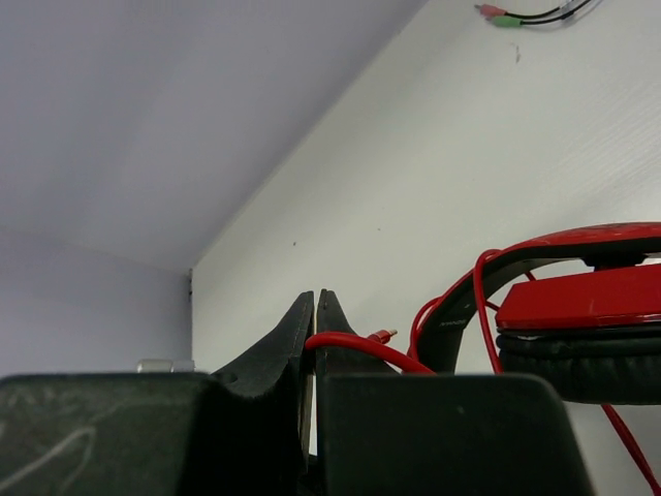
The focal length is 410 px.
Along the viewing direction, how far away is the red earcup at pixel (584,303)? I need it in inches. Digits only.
4.9
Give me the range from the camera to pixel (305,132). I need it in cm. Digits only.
64.2
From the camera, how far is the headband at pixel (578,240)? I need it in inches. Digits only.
5.5
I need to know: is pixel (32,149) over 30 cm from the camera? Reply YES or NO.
YES
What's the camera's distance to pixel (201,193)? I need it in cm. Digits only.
70.7
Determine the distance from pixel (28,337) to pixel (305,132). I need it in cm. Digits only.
53.0
